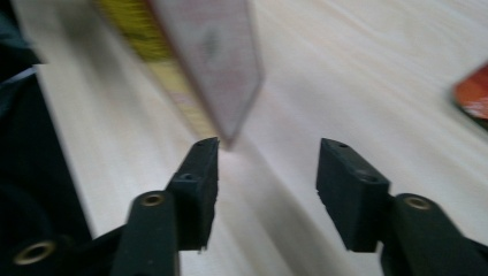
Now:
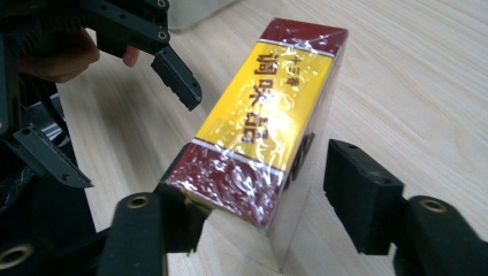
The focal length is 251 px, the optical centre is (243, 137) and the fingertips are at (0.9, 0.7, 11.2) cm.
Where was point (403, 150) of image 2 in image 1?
[356, 42]
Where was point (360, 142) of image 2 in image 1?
[316, 39]
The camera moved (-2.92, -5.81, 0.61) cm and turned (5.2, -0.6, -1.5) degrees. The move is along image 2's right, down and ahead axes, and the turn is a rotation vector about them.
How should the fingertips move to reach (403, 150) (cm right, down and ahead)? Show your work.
Match in image 1: (356, 42)
Lens distortion: small
With the camera's turn undone = (356, 42) rotated by (-5.2, 0.6, 1.5) degrees = (358, 70)
Parallax in y = 70 - 150 = -80 px
Pixels from centre = 70 - 137 = -67 px
Depth = (focal length * move down - pixels from centre * move ahead) / parallax = (251 * (-5.81) - (-67) * 0.61) / (-80) = (-1458.31 - (-40.87)) / (-80) = -1417.44 / (-80) = 17.7 cm
Right of the camera = (x - centre x) * depth / focal length = (403 - 243) * 17.7 / 251 = 11.3 cm
Down from the camera = (y - centre y) * depth / focal length = (150 - 137) * 17.7 / 251 = 0.9 cm
Offset = (right, down, depth) - fingertips = (11.3, 0.9, 17.7) - (0.9, 0.7, 11.2) = (10.4, 0.2, 6.5) cm
Is that point where the fingertips would close? no
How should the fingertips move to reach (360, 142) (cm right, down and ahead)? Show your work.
Match in image 1: (316, 39)
Lens distortion: small
With the camera's turn undone = (316, 39) rotated by (-5.2, 0.6, 1.5) degrees = (319, 66)
Parallax in y = 66 - 142 = -76 px
Pixels from centre = 66 - 137 = -71 px
Depth = (focal length * move down - pixels from centre * move ahead) / parallax = (251 * (-5.81) - (-71) * 0.61) / (-76) = (-1458.31 - (-43.31)) / (-76) = -1415 / (-76) = 18.6 cm
Right of the camera = (x - centre x) * depth / focal length = (360 - 243) * 18.6 / 251 = 8.7 cm
Down from the camera = (y - centre y) * depth / focal length = (142 - 137) * 18.6 / 251 = 0.4 cm
Offset = (right, down, depth) - fingertips = (8.7, 0.4, 18.6) - (0.9, 0.7, 11.2) = (7.8, -0.3, 7.4) cm
Is that point where the fingertips would close? no
